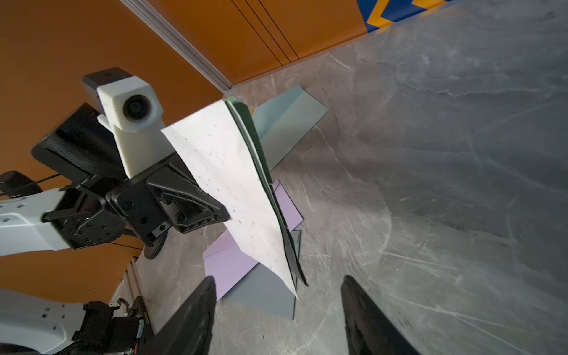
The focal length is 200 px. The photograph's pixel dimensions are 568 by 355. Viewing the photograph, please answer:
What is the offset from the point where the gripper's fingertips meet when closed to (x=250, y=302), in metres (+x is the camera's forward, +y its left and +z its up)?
(0.225, 0.046, -0.143)

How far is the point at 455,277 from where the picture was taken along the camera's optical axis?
0.19 m

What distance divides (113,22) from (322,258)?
2.927 ft

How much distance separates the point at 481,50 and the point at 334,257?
321mm

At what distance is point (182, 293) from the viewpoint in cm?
44.6

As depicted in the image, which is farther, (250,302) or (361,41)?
(361,41)

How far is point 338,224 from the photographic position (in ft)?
0.93

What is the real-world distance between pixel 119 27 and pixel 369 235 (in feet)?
2.98

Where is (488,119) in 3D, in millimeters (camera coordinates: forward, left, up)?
(224, -237, 56)

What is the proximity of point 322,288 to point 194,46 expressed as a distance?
859 mm

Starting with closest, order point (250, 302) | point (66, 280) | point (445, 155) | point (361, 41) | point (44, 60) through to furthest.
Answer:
point (445, 155), point (250, 302), point (361, 41), point (44, 60), point (66, 280)

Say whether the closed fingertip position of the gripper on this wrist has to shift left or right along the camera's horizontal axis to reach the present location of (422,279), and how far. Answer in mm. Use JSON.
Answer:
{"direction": "right", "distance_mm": 146}

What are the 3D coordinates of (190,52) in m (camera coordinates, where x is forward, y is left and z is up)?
(0.770, 0.341, 0.436)

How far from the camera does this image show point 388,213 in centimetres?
24.8

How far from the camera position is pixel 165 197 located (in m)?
0.19

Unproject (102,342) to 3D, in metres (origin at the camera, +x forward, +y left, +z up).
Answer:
(0.410, 0.363, -0.325)

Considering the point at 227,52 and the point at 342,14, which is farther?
the point at 227,52

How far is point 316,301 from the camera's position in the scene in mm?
258

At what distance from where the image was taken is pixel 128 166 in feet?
0.61

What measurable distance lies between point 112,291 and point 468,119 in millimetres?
1045

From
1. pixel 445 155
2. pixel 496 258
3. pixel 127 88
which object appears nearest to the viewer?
pixel 127 88

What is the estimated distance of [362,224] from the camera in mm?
262

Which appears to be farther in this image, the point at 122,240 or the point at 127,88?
the point at 122,240

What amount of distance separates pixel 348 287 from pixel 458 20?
16.45 inches

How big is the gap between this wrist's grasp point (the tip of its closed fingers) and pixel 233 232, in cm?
10.2

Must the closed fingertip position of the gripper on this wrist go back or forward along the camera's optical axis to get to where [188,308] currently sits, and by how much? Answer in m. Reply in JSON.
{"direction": "back", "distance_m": 0.022}

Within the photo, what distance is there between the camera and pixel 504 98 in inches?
8.76
